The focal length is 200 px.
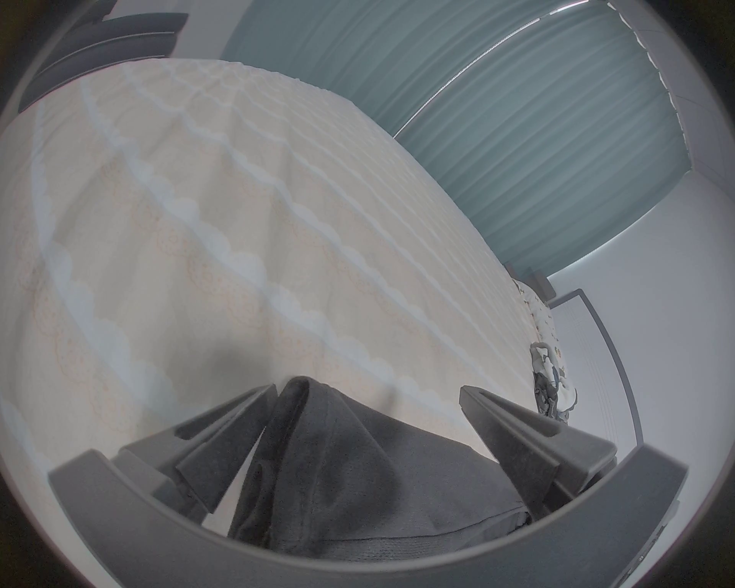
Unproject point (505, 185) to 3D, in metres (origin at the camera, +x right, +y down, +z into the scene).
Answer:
(0.943, -0.741, 1.081)

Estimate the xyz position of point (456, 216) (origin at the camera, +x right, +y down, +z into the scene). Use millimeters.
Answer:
(358, -312, 724)

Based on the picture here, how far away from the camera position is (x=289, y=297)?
0.379 feet

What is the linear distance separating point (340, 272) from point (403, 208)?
23.5 centimetres

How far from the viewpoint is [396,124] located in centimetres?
100.3

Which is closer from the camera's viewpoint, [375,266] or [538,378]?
[375,266]

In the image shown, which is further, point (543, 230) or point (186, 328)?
point (543, 230)

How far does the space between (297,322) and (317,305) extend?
19mm

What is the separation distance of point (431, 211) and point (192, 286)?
1.608ft

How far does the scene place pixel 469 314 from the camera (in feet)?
0.979

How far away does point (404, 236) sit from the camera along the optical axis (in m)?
0.267

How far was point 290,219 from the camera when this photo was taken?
144mm

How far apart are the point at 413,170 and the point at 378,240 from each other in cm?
57.0

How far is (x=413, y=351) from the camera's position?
167 mm

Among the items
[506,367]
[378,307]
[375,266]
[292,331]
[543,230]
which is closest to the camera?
[292,331]

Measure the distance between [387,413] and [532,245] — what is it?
1836mm

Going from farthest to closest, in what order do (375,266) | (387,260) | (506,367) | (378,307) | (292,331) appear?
1. (506,367)
2. (387,260)
3. (375,266)
4. (378,307)
5. (292,331)

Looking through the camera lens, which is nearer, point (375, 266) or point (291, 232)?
point (291, 232)

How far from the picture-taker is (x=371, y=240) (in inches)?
8.12

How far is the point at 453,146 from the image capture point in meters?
1.018

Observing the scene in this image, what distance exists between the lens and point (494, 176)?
41.93 inches

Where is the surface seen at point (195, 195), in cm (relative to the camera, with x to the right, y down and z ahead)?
(-11.3, -6.5, 9.6)

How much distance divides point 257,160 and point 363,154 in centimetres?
26.6
